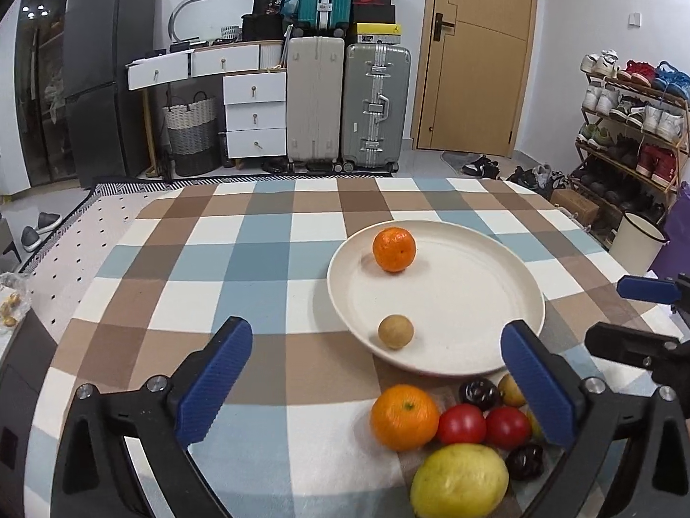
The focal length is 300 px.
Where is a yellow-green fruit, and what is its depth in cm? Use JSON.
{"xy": [460, 482], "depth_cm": 12.5}
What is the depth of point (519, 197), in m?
0.611
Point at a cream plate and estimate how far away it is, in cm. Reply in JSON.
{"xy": [482, 318], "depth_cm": 30.7}
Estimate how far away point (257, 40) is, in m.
1.457
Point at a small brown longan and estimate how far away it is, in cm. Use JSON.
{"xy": [395, 331], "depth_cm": 25.5}
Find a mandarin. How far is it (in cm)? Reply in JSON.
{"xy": [394, 248], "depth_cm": 34.8}
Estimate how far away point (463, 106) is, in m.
2.400
